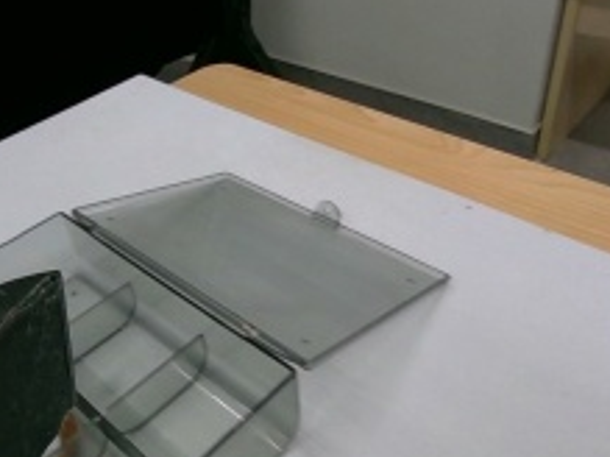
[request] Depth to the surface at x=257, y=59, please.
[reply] Maybe 1537 millimeters.
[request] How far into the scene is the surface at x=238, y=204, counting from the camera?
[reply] Maybe 404 millimeters.
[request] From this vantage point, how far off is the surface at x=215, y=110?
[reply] That's 515 millimeters.
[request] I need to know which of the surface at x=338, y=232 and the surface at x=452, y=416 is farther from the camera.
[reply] The surface at x=338, y=232, it's more distant.
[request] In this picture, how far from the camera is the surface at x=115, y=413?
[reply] Close to 256 millimeters.
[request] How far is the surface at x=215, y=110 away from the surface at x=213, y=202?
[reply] Roughly 136 millimeters in a straight line.
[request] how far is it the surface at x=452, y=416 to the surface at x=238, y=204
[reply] Around 201 millimeters, point to point.
